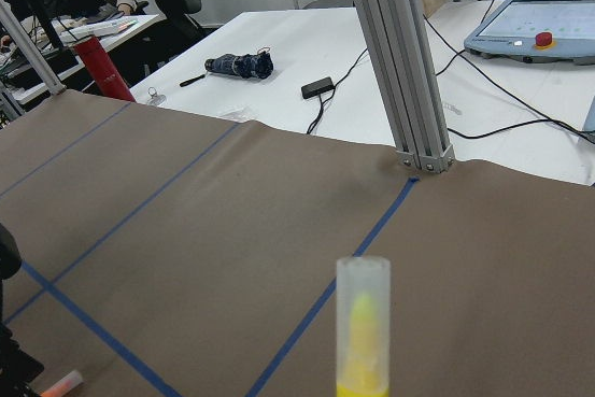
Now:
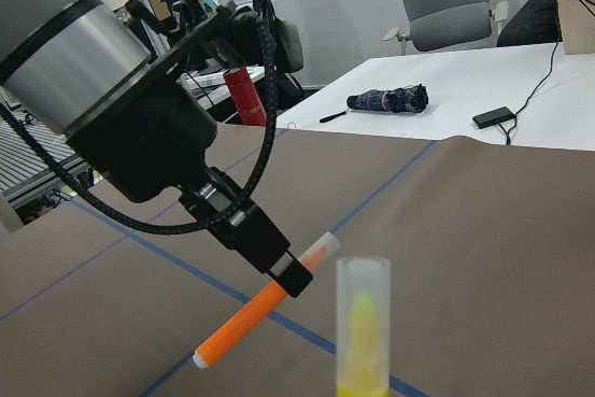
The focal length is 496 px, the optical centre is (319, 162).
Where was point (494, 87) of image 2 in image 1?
[330, 54]
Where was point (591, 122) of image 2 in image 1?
hidden
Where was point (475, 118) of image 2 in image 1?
[302, 88]
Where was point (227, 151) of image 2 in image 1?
[73, 125]
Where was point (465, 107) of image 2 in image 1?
[303, 73]
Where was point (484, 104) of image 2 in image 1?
[318, 71]
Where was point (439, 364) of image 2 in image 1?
[159, 335]
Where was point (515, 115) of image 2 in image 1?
[335, 86]
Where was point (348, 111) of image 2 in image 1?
[206, 74]
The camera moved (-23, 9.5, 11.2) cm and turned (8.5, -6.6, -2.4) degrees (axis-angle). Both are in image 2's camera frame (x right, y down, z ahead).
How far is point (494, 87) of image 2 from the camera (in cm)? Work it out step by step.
Match in image 1: (330, 54)
Lens distortion: small
Corrected for the turn = (330, 54) rotated by (-8.5, 6.6, 2.4) degrees = (390, 130)
Parallax in x = 390 - 494 = -104 px
Pixels from centre = 390 - 319 = 71 px
Depth = (focal length × move right - pixels from centre × move ahead) / parallax = (496 × (-23) - 71 × 11.2) / (-104) = (-11408 - 795.2) / (-104) = -12203.2 / (-104) = 117.3 cm
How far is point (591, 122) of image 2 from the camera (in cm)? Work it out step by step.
Match in image 1: hidden, so can't triangulate
Estimated depth ≈ 90.0 cm
